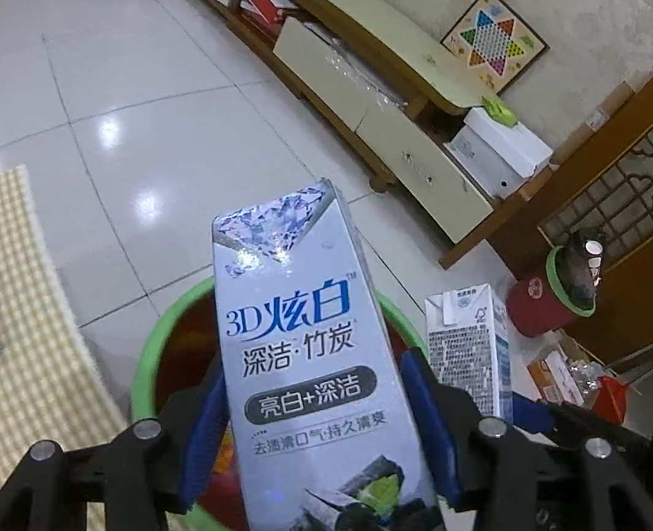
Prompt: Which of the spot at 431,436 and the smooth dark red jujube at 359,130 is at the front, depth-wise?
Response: This photo doesn't show any smooth dark red jujube.

Prompt: Where along the depth axis is the spot at 189,113, counting from the camera? Use inches.
Response: Roughly 41.0 in.

Prompt: At which pixel can you see a green-rimmed bin, and how far away, in inches?
Response: 153,346, 9.1 in

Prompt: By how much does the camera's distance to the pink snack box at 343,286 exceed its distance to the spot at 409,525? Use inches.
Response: I'd need a view that shows the pink snack box, and this one doesn't.

